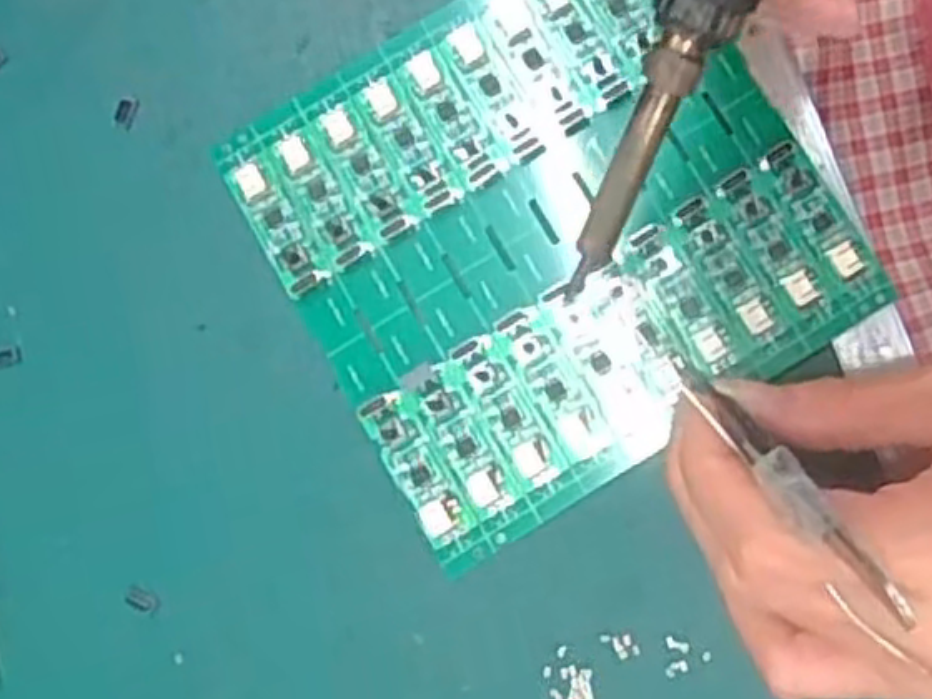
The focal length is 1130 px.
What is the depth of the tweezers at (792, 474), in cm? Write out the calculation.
Edges: (686, 363), (906, 627)
Physical size parallel to the image plane ≈ 7.4 cm
Size in the image = √((906 - 686)² + (627 - 363)²) = 344 px
Distance = focal length · physical size / size in the image = 1130 · 7.4 / 344 = 24.3 cm
